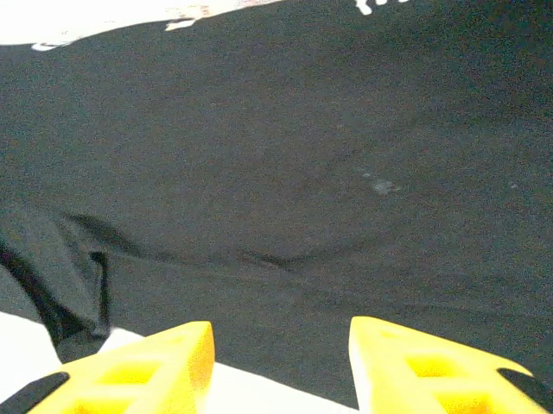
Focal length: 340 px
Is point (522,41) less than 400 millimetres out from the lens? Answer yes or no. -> Yes.
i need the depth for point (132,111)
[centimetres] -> Roughly 23.8 centimetres.
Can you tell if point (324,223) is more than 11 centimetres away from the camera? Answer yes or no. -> Yes.
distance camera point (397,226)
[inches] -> Roughly 7.0 inches.
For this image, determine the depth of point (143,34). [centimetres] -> Roughly 22.4 centimetres.
